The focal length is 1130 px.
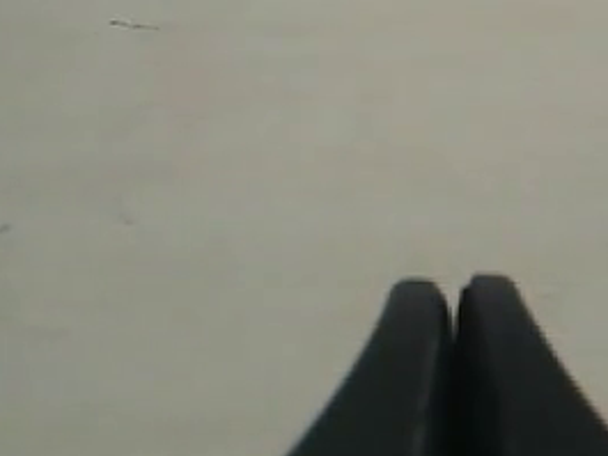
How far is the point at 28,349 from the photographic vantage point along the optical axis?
0.357m

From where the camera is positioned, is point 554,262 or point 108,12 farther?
point 108,12

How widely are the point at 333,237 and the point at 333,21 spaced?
12.7cm

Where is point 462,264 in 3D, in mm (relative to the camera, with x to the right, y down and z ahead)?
(50, 12, 362)

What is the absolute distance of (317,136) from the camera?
16.32 inches

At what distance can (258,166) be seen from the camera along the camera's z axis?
406 mm

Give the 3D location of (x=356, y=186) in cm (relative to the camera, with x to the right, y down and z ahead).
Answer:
(1.8, -1.4, 39.3)

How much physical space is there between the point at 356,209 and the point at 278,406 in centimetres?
8.0

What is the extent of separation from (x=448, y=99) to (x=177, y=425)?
0.161 meters

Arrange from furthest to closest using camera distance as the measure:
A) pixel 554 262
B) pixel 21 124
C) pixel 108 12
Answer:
pixel 108 12, pixel 21 124, pixel 554 262

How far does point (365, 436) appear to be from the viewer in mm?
87

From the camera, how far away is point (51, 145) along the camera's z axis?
0.426m

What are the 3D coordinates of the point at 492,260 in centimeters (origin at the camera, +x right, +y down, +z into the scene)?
(6.0, 1.1, 36.2)

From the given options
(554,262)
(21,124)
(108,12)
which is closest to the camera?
(554,262)

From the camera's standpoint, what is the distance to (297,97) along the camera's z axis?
43.3 cm

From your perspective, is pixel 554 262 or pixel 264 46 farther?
pixel 264 46

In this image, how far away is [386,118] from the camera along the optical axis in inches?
16.47

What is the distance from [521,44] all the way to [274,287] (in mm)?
155

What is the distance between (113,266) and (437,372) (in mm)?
290

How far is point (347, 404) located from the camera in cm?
9.2

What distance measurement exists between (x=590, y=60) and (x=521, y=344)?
0.352 metres

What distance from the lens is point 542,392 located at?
9.2cm
